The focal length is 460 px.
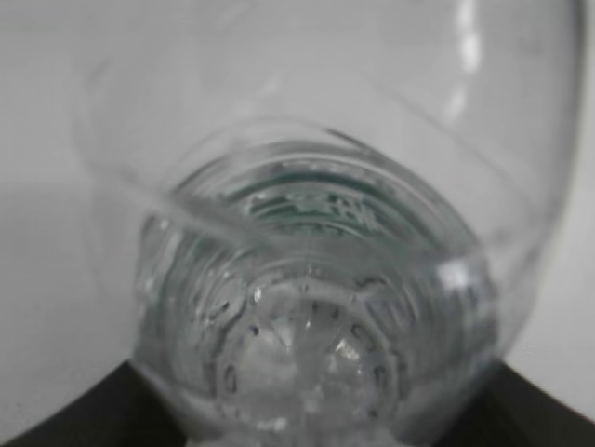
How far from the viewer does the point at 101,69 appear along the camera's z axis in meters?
0.249

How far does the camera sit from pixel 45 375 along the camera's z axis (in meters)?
0.157

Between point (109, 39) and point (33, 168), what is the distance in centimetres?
9.4

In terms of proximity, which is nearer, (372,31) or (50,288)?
(50,288)

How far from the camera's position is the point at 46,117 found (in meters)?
0.233

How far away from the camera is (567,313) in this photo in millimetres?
167

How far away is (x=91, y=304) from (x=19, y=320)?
25 millimetres

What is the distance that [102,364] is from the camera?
16.0 centimetres

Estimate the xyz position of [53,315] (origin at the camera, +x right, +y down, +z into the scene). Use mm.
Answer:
(-90, 39, 170)

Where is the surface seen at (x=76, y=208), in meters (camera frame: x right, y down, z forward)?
(-0.097, 0.000, 0.202)

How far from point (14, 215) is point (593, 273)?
0.236 meters

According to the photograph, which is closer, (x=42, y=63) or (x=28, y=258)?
(x=28, y=258)

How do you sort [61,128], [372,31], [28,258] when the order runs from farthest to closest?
1. [372,31]
2. [61,128]
3. [28,258]

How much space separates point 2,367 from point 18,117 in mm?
131

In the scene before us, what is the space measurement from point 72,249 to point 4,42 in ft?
0.542

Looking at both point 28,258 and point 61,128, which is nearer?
point 28,258

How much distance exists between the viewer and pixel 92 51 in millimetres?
260

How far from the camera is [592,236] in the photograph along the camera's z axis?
185 mm

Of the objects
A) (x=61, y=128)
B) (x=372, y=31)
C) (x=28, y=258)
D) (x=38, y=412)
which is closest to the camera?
(x=38, y=412)

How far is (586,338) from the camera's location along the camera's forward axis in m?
0.161

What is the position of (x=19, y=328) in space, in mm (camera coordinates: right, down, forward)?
(-100, 43, 167)

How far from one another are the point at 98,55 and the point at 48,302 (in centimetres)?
14.8

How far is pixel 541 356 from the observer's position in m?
0.158
